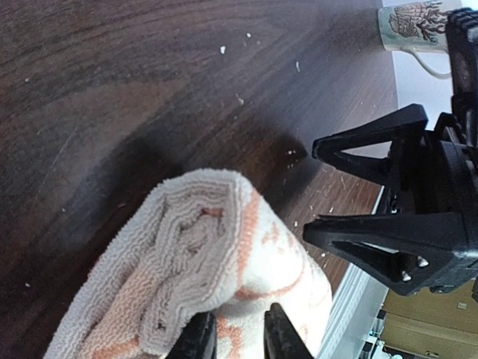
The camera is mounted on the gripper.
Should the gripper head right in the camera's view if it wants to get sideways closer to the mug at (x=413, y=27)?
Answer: Yes
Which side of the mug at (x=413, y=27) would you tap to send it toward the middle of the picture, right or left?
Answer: Right
